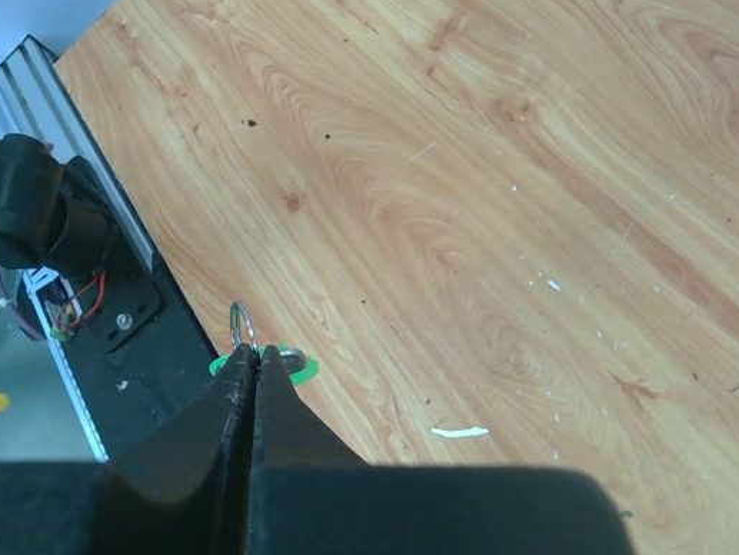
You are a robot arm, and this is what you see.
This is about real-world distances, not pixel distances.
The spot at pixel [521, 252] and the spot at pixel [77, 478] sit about 39 cm from each other.
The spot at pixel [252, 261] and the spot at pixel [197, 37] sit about 24 cm from each other.
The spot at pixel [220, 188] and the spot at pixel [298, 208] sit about 8 cm from each other.
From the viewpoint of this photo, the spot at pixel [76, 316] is 51 cm away.
